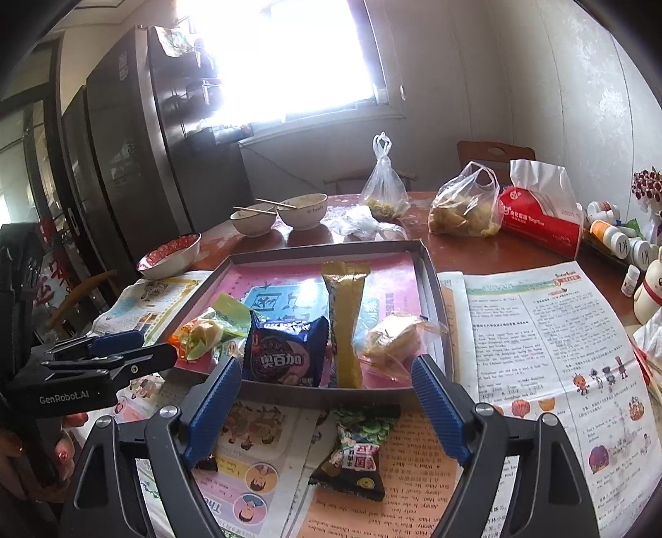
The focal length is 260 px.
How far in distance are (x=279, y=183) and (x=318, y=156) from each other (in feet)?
0.900

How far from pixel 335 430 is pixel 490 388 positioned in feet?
0.446

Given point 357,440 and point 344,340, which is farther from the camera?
point 344,340

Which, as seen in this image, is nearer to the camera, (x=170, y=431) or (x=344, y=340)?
(x=170, y=431)

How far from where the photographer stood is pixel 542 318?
21.4 cm

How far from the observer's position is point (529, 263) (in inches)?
11.73

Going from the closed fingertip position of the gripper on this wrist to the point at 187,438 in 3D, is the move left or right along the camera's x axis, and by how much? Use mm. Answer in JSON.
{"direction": "left", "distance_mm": 46}

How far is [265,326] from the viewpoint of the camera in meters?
0.194

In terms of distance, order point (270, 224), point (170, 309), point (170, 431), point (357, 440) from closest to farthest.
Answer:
point (170, 431) < point (357, 440) < point (170, 309) < point (270, 224)

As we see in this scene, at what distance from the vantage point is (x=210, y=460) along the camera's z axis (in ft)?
0.519

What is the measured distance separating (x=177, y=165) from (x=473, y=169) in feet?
3.314

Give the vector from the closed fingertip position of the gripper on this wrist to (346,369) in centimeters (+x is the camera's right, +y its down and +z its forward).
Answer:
(1.3, 2.2, 5.0)

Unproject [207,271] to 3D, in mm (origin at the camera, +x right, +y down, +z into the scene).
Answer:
(-237, -36, 457)

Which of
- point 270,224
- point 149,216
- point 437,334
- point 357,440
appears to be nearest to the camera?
point 357,440

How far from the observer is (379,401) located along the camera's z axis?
0.168 m

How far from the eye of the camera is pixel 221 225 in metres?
0.720

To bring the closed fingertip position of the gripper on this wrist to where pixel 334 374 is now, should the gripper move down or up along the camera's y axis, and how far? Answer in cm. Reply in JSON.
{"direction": "down", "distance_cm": 2.7}

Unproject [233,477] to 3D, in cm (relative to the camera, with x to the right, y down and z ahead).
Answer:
(-7.4, 14.8, 14.9)

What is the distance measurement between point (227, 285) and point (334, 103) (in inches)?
49.01

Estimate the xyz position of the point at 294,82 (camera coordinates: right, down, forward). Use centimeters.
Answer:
(-18.3, -113.5, 104.6)

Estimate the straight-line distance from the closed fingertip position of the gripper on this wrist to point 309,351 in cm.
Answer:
6.0

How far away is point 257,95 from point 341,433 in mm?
1582

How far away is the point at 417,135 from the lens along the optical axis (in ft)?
3.474

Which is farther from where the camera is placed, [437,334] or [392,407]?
[437,334]

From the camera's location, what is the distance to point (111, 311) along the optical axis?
1.310 ft

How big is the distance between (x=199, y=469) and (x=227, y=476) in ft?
0.093

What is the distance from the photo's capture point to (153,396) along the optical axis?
8.73 inches
